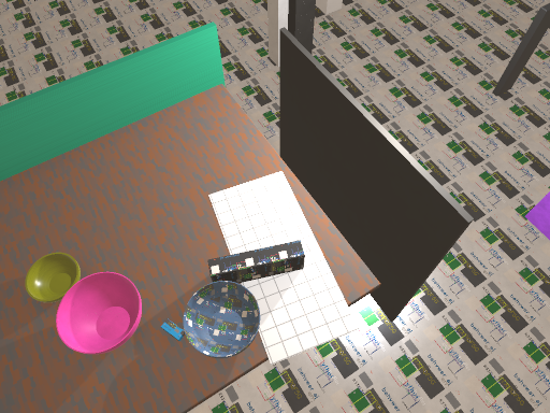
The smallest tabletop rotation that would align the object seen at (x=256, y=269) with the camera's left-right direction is 13°.
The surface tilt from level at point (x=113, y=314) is 0°.
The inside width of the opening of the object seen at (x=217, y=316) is 18 cm.
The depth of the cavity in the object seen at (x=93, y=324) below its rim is 10 cm.
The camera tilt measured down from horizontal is 59°.
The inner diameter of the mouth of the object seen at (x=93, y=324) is 19 cm.
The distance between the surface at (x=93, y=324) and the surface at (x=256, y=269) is 43 cm.
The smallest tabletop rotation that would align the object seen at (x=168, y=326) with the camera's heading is 55°.
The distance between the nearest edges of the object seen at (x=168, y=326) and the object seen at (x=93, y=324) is 6 cm.
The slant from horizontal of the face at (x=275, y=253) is 0°.
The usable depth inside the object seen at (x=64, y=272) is 5 cm.
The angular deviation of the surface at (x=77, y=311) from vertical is 30°.
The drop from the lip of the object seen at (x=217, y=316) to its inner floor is 8 cm.
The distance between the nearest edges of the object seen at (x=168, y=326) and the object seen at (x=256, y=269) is 13 cm.
